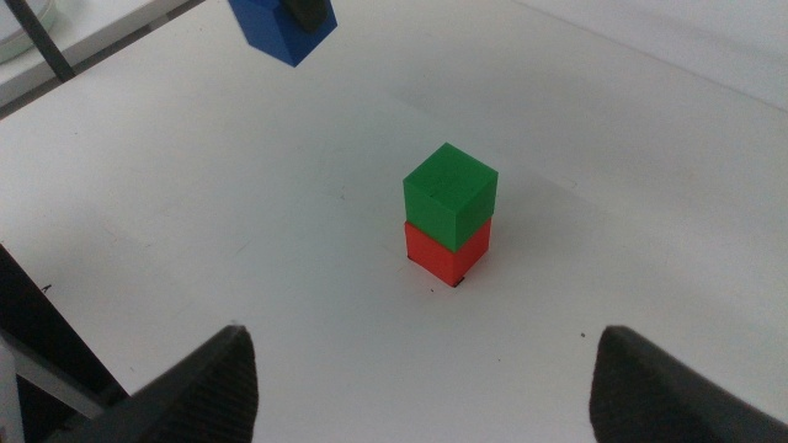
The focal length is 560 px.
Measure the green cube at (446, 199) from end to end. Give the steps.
Actual span ≈ 6.8 cm
Edges: (424, 232), (474, 159)
Span in pixels = √((474 - 424)² + (232 - 159)²) = 88 px
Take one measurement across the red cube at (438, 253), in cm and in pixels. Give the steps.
Actual span ≈ 6.6 cm
Edges: (408, 255), (485, 251)
Span in pixels = √((485 - 408)² + (255 - 251)²) = 77 px
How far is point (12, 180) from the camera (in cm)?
58.5
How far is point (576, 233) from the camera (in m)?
0.487
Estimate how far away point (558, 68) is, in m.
0.614
